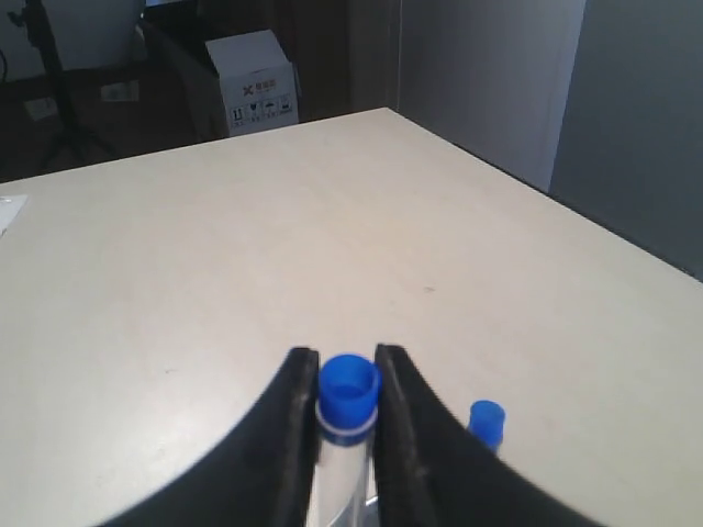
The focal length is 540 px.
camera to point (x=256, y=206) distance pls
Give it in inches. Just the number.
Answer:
22.4
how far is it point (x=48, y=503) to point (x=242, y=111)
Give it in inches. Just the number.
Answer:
51.0
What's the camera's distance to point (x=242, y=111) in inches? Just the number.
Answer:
58.4
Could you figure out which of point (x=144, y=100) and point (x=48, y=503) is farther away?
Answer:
point (x=144, y=100)
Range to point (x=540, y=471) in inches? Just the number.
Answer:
11.9
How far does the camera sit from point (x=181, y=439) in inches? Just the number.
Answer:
12.8
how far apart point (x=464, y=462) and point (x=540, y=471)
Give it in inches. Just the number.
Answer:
10.4
